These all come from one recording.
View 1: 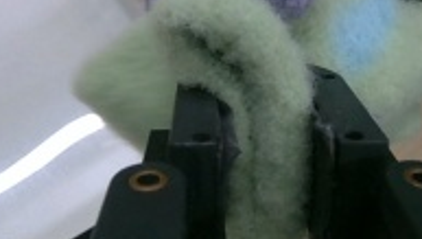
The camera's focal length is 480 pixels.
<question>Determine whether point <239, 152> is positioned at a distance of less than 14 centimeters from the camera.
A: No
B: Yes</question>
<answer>B: Yes</answer>
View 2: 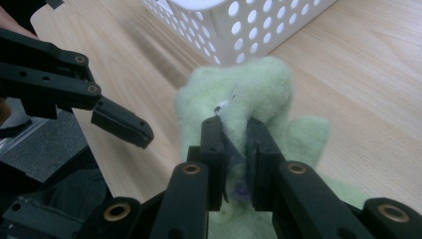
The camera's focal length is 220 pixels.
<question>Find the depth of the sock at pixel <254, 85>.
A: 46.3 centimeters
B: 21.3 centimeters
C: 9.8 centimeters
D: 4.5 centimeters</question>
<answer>C: 9.8 centimeters</answer>
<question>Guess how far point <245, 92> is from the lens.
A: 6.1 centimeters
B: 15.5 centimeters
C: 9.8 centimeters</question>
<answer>C: 9.8 centimeters</answer>
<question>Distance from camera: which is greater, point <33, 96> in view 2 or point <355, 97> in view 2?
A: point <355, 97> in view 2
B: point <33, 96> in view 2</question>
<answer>A: point <355, 97> in view 2</answer>
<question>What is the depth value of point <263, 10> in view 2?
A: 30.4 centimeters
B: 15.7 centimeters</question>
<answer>B: 15.7 centimeters</answer>
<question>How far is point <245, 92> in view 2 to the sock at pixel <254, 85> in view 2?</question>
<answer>0.6 centimeters.</answer>
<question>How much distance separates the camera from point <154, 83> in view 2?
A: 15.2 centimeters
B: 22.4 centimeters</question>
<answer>B: 22.4 centimeters</answer>
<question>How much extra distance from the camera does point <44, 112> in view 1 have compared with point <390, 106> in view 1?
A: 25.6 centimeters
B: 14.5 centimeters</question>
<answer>B: 14.5 centimeters</answer>
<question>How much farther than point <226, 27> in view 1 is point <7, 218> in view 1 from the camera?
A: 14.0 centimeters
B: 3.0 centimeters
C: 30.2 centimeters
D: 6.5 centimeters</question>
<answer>A: 14.0 centimeters</answer>
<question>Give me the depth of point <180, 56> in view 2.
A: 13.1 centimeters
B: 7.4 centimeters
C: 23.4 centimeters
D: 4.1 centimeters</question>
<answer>C: 23.4 centimeters</answer>
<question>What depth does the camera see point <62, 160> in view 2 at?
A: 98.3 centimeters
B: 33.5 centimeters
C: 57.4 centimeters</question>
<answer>A: 98.3 centimeters</answer>
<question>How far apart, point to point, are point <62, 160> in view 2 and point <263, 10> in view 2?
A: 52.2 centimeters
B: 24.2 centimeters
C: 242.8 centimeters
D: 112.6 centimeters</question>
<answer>D: 112.6 centimeters</answer>
